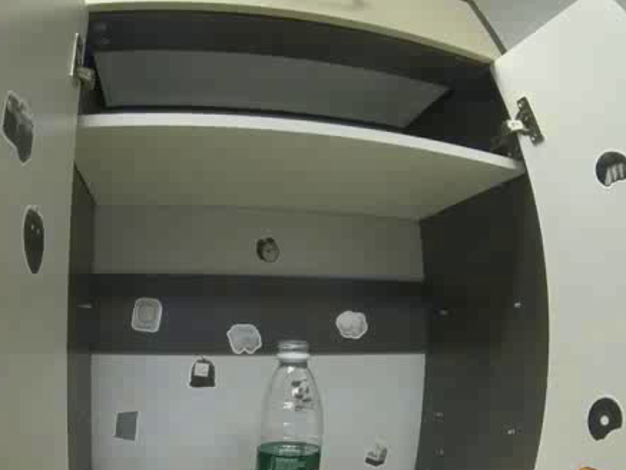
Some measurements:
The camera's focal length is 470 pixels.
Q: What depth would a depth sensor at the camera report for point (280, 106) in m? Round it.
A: Approx. 0.66 meters
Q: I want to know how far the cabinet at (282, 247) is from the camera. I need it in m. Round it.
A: Approx. 0.64 meters
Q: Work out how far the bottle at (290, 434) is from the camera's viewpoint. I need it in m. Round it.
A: Approx. 0.37 meters
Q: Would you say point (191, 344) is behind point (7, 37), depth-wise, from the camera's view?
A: Yes
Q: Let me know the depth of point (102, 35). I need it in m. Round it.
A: Approx. 0.43 meters
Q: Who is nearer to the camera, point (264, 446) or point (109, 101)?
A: Point (264, 446)
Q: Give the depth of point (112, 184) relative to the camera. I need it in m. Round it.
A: Approx. 0.49 meters
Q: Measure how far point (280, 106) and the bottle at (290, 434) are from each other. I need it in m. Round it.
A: Approx. 0.51 meters
